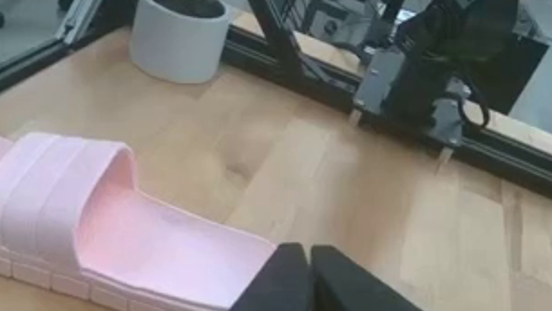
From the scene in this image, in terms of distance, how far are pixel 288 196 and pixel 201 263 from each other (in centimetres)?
15.3

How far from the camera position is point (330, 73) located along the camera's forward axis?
0.719 m

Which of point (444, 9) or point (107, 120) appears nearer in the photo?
point (107, 120)

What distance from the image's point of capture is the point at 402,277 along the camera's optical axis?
469mm

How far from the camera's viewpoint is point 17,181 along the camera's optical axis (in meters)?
0.347

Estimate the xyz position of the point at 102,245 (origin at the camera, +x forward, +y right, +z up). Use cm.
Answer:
(35.8, -10.9, -5.6)

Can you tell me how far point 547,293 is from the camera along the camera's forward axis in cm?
51.3

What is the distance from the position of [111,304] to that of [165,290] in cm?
3.5

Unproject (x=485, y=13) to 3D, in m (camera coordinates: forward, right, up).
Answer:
(0.586, 0.202, 0.137)

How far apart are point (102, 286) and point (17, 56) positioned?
322mm

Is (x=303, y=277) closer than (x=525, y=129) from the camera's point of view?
Yes

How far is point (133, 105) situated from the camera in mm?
559

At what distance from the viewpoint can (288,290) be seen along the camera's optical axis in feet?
0.266

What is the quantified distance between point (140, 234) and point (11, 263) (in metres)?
0.082

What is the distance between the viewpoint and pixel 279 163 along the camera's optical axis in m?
0.553

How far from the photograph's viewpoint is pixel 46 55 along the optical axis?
1.909ft

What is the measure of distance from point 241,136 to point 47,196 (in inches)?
10.19

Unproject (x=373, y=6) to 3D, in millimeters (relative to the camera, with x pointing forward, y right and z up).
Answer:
(3508, 563, 869)

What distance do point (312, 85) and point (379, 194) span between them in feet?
0.592

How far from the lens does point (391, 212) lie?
542 millimetres

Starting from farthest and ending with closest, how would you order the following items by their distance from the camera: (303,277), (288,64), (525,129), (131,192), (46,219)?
(525,129)
(288,64)
(131,192)
(46,219)
(303,277)

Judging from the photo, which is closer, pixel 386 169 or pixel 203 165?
pixel 203 165

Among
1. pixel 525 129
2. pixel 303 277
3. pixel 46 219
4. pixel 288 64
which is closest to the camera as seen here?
pixel 303 277
